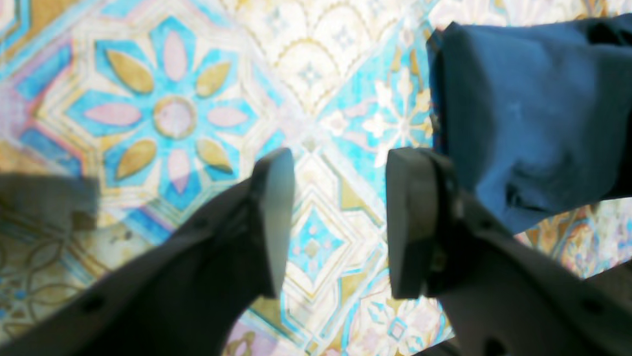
point (74, 263) or point (256, 112) nearer to camera Point (74, 263)
Measure the straight-line distance from point (74, 263) to point (256, 112). Round it. About 4 inches
Give me the depth of point (151, 214). Round it. About 6 inches
How far are point (178, 26) and point (499, 160) from each other? Round it. About 7 inches
What is the direct line distance between point (429, 174) and point (356, 65)? Round it. About 5 inches
Hey, which is nearer the camera, point (499, 160) or point (178, 26)? Point (178, 26)
